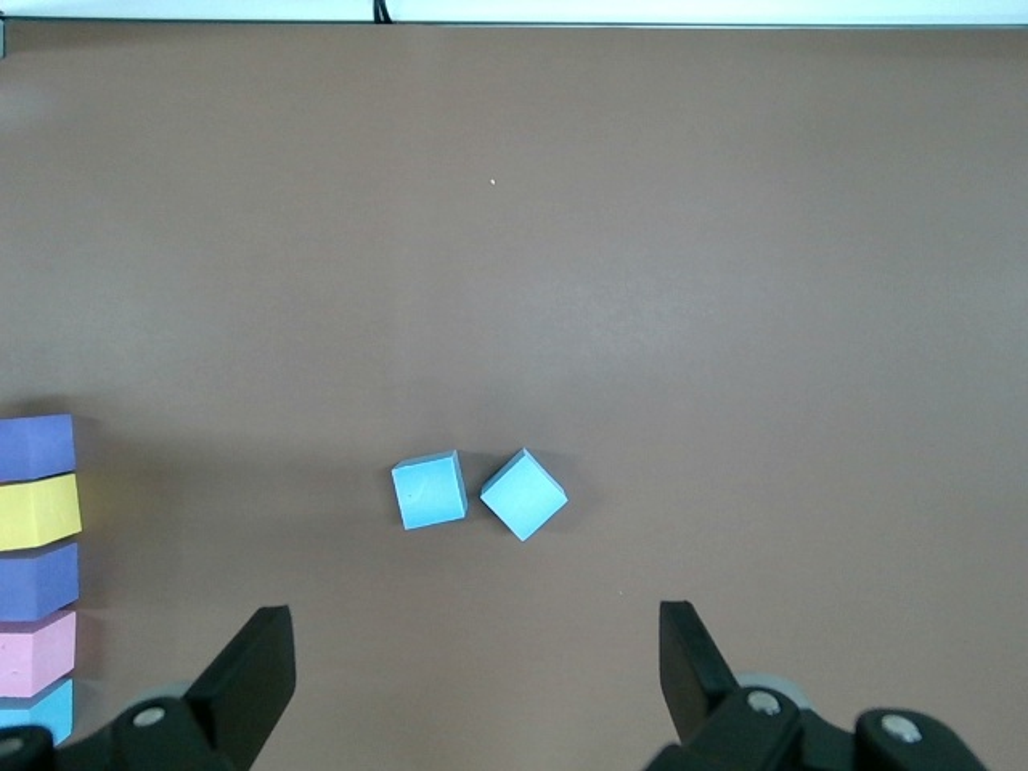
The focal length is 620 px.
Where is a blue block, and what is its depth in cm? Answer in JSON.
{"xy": [522, 493], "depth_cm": 60.3}
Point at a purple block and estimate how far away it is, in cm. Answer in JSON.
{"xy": [37, 445], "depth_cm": 59.9}
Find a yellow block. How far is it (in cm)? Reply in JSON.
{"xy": [37, 509], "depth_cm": 59.6}
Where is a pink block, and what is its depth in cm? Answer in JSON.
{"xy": [37, 651], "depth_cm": 59.8}
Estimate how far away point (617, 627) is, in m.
0.656
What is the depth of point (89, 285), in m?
0.646
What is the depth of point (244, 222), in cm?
64.3
